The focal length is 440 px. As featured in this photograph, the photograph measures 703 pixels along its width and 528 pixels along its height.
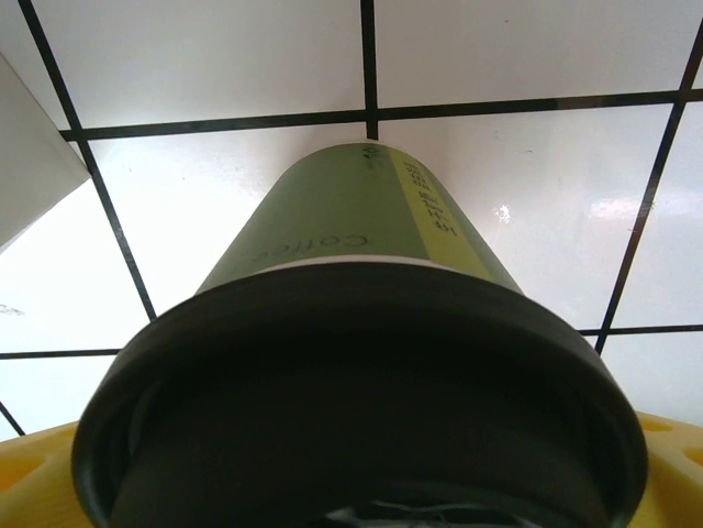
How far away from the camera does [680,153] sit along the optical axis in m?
0.15

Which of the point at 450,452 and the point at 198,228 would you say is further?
the point at 198,228

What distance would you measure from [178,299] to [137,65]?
0.303 feet

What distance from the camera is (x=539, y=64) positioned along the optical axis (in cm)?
13.3

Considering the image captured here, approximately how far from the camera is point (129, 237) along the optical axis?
16.9 cm

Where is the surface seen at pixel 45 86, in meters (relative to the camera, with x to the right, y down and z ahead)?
(-0.098, -0.059, 0.138)

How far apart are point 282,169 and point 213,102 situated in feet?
0.10

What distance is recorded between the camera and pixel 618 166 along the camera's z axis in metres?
0.15

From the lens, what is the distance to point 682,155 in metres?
0.15

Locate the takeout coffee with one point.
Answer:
(363, 220)

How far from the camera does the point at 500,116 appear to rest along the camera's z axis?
142mm

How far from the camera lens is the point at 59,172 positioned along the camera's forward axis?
0.14 m

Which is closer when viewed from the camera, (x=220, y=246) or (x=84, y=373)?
(x=220, y=246)

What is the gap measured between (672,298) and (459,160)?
11.6 cm

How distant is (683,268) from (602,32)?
0.10 metres

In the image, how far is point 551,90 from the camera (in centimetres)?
13.8

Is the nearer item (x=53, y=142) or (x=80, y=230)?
(x=53, y=142)

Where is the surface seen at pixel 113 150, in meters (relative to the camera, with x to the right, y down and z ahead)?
(-0.082, -0.041, 0.149)
